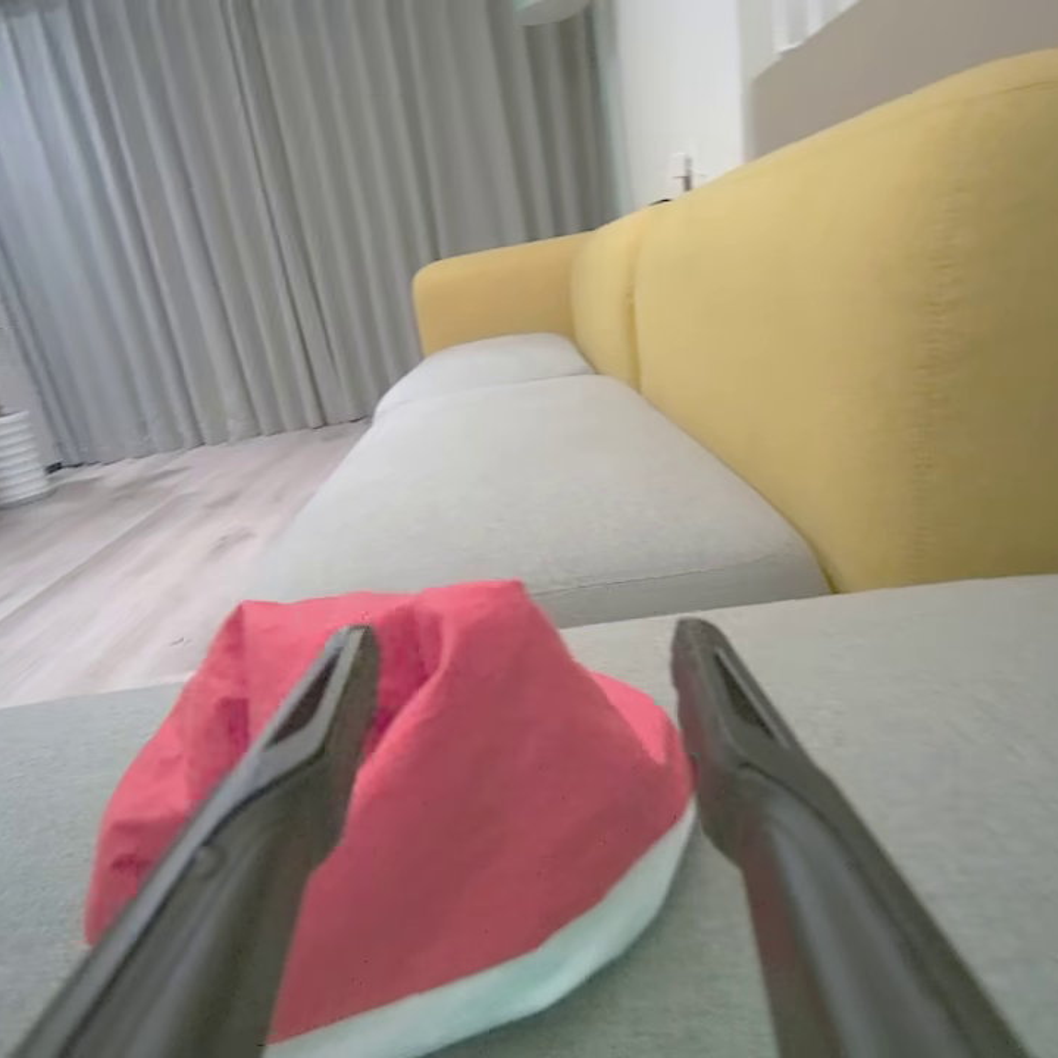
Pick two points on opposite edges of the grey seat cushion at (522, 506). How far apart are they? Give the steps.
Real span ≈ 50.5 cm
Edge pixels: (279, 537), (739, 480)
Span in the image = sqrt((739 - 279)^2 + (537 - 480)^2) = 464 px
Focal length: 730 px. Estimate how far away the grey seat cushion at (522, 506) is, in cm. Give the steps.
Depth = focal length * real span / span in the image = 730 * 50.5 / 464 = 79.5 cm
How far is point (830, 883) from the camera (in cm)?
6.6
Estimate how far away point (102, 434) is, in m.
3.692
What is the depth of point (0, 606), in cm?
185.3
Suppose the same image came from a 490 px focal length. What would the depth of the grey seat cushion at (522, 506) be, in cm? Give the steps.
Depth = focal length * real span / span in the image = 490 * 50.5 / 464 = 53.3 cm
